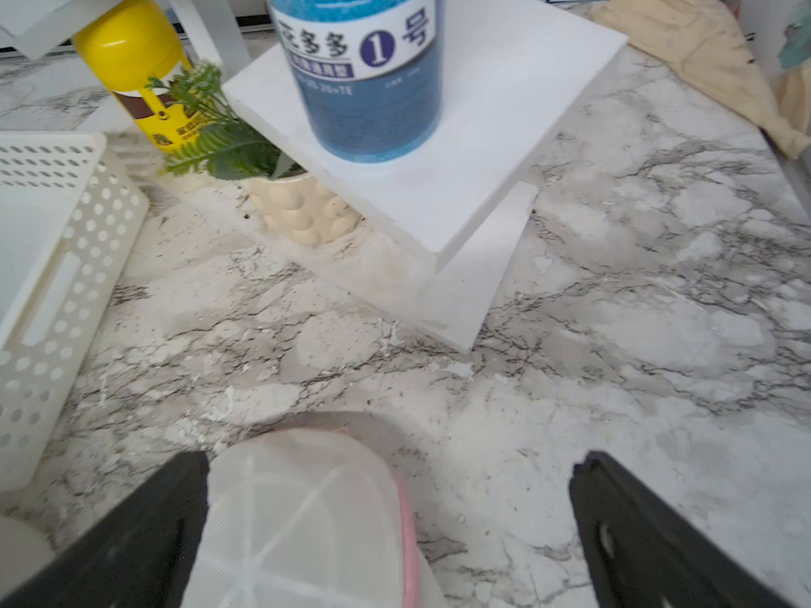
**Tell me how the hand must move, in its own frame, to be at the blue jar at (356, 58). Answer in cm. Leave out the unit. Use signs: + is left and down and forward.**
(0.9, -8.4, 7.9)

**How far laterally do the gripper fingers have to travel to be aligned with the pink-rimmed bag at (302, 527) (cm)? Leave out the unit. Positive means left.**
4.2

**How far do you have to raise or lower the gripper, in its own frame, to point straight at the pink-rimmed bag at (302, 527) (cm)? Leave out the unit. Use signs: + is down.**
12.5

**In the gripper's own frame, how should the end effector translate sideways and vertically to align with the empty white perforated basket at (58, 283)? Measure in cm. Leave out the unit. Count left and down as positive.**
(24.1, 6.0)

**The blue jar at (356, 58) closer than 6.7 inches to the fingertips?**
Yes

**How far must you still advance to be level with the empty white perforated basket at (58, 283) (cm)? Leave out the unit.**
18.7

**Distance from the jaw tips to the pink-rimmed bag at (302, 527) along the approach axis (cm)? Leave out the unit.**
6.3

